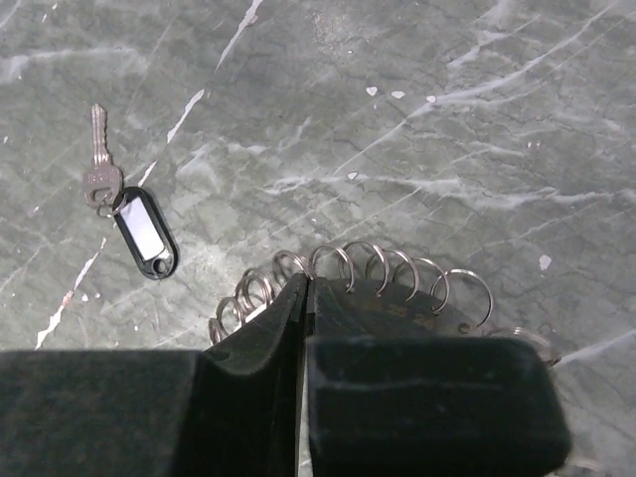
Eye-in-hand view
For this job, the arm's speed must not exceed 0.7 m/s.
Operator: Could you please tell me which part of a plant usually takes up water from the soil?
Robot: The roots
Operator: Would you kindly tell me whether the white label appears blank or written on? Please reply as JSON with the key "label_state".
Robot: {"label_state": "blank"}
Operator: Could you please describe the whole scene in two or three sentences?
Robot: A silver key with a black and white tag lies on a grey marbled surface with white veins. Near the bottom, a dark, flat object with metal rings around its edge is partly hidden by the black gripper jaws.
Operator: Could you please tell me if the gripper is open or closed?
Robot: Closed, or very nearly so
Operator: Not the pixel distance, the real one: how far is the black-tagged key near (139, 231) from the point at (557, 368)? A rough figure will do.
Robot: approximately 19 centimetres
Operator: The point at (339, 26) nearer to the lens than the black-tagged key near (139, 231)? True or false?
Robot: true
Operator: Please compare the point at (604, 244) and the point at (187, 32) and say which is nearer to the camera.
Robot: the point at (604, 244)
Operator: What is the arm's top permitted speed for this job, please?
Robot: 0.7 m/s
